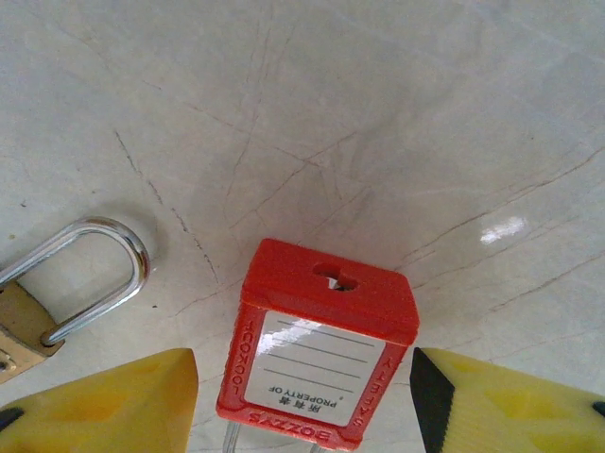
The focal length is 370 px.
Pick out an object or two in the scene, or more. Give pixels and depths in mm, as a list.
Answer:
- red padlock [321,344]: 80 mm
- brass padlock [24,321]: 105 mm

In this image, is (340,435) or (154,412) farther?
(340,435)

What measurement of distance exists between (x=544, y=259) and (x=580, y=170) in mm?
22

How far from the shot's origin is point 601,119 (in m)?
0.075

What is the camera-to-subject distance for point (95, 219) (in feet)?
0.301

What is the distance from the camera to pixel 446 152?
0.267 ft

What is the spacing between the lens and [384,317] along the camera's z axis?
0.251 ft

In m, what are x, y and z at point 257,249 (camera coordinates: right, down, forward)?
(-0.010, 0.005, 0.090)

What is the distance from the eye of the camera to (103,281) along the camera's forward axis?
0.106 meters

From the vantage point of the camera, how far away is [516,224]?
8.7 cm

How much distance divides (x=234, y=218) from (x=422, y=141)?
0.156 ft

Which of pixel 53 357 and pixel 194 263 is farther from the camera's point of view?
pixel 53 357

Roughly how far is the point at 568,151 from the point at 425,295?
0.151ft

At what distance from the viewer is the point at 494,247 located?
90 mm

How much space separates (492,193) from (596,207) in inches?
0.92

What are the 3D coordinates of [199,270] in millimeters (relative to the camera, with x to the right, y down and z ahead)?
(-27, 12, 101)

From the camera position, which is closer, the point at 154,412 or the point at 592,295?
the point at 154,412

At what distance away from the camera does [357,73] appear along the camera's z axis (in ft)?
0.251
